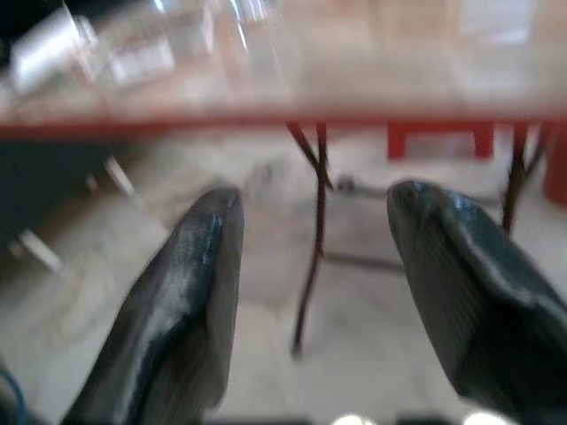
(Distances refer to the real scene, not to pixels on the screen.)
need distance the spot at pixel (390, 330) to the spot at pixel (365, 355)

8 centimeters

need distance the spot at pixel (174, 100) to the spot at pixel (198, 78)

4 centimeters

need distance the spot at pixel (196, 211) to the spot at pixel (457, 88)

18 centimeters

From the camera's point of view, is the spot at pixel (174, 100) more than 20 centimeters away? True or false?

true

